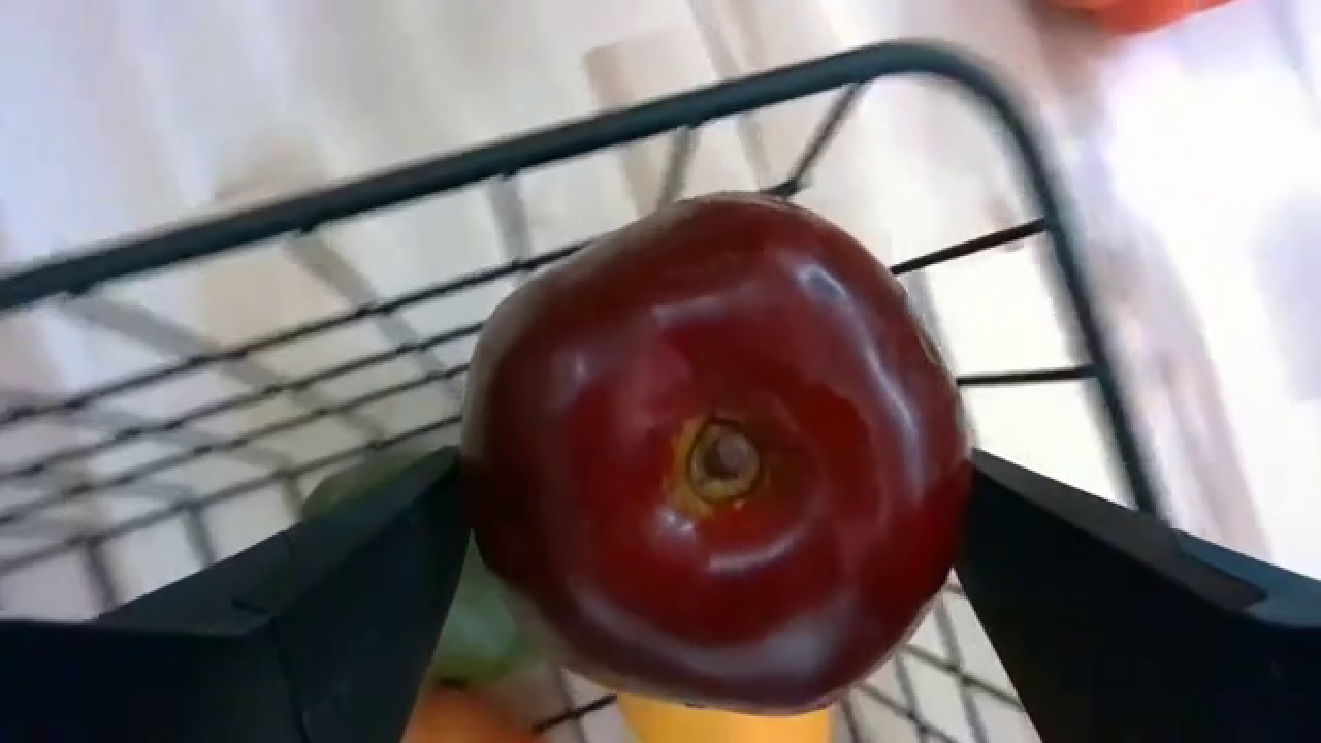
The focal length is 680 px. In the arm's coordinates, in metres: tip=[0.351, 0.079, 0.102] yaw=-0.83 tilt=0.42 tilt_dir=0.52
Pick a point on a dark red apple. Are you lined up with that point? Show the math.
Dark red apple: at (713, 444)
Spot straight below the gripper: (721, 480)
Error right in the image ≈ -0.006 m
Error up in the image ≈ 0.008 m
Image right, in the arm's axes = (cos(yaw), sin(yaw)) = (cos(-0.83), sin(-0.83)) = (0.675, -0.738)
Image up, in the arm's axes = (-sin(yaw), cos(yaw)) = (0.738, 0.675)
Move = error right × image right + error up × image up = -0.006 × (0.675, -0.738) + 0.008 × (0.738, 0.675) = (0.002, 0.010) m
Target = tip + move = (0.351, 0.079) + (0.002, 0.010) = (0.353, 0.089) m
Length of the move = √(0.002² + 0.010²) = 0.010 m
Lined up (within 0.02 m)? 0.010 < 0.02, so yes
